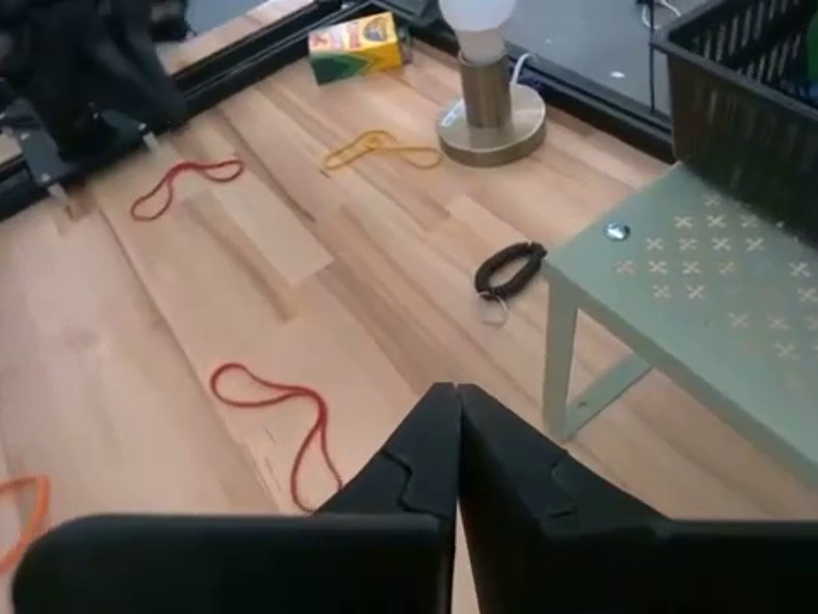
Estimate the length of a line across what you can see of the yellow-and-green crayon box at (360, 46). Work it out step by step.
Physical span ≈ 10.7 cm
Edge pixels: (309, 59), (405, 35)
Span in the image = √((405 − 309)² + (59 − 35)²) = 99 px
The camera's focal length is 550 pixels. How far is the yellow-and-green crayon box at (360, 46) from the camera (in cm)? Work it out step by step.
Depth = focal length × physical span ÷ span in the image = 550 × 10.7 ÷ 99 = 59.4 cm
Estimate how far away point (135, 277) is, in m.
0.473
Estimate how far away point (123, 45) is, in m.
0.318
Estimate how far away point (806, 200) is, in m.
0.178
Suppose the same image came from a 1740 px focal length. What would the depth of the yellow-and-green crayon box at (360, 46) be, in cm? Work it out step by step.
Depth = focal length × physical span ÷ span in the image = 1740 × 10.7 ÷ 99 = 188.1 cm
